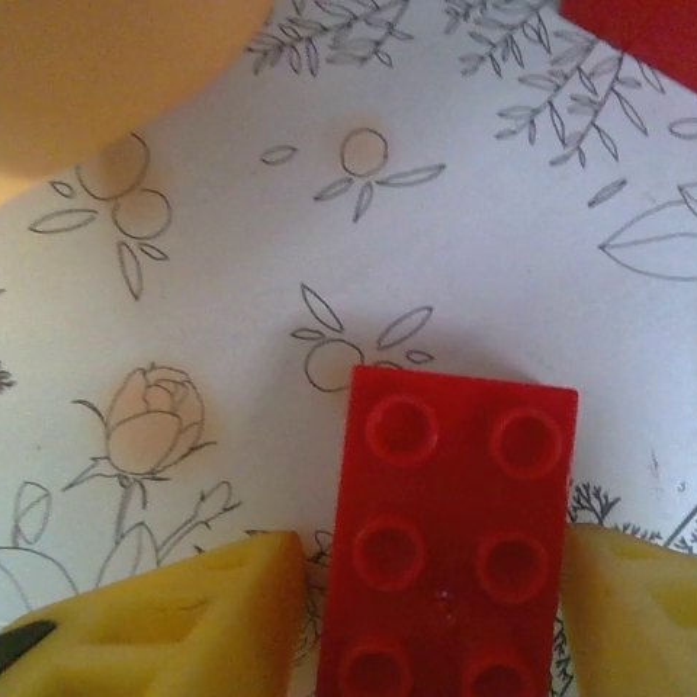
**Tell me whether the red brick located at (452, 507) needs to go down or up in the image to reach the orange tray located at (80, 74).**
Up.

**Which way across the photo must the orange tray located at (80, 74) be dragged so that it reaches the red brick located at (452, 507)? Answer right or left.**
Right.

